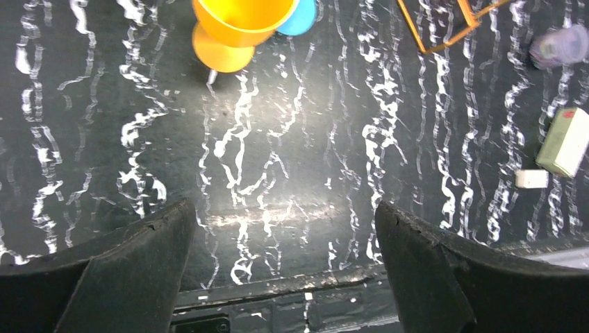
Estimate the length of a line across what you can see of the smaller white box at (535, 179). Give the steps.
Real size ≈ 6.2 cm
Edge pixels: (515, 179), (548, 179)
Size in pixels = 548 - 515 = 33 px
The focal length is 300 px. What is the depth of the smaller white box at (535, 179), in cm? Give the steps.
Depth = focal length × real size / size in pixels = 300 × 6.2 / 33 = 56.4 cm
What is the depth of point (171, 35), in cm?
35.9
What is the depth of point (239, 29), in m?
0.224
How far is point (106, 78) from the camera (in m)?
0.342
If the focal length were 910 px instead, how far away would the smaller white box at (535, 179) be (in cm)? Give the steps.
Depth = focal length × real size / size in pixels = 910 × 6.2 / 33 = 171.0 cm
